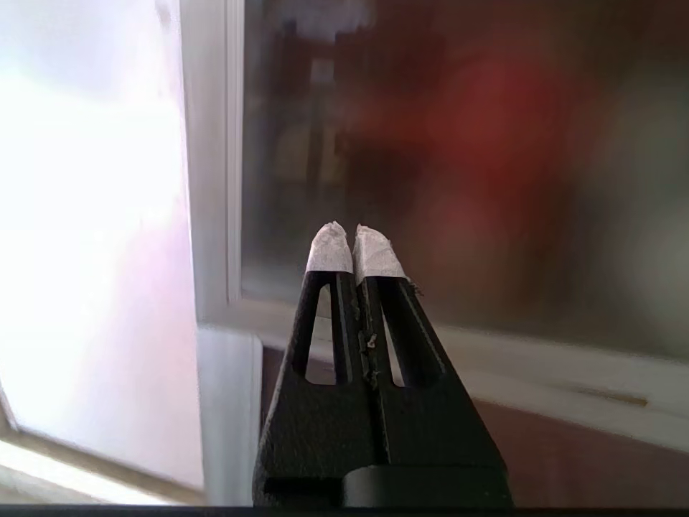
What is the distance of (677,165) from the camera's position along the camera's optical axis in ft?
1.014

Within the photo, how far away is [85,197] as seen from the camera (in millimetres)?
670

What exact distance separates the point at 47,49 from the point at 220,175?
42.0 centimetres

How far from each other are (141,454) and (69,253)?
49.6 centimetres

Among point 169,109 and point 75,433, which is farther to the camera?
point 75,433

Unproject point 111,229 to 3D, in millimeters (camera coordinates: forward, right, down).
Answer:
(687, -358, -45)

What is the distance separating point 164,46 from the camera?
1.761 ft

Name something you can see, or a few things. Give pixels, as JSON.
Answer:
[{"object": "door", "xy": [495, 143]}]

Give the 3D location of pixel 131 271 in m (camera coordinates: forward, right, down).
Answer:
(0.719, -0.341, 0.020)

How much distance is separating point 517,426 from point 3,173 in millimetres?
781

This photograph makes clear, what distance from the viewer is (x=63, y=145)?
633 mm

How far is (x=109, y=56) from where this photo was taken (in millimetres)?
558

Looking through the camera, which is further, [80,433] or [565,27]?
[80,433]

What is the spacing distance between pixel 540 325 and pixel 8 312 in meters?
0.931

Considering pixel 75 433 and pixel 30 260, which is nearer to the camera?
pixel 30 260

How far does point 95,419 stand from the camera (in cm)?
95.1

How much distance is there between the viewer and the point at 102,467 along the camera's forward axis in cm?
101.5

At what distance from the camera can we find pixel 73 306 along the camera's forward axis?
791 mm
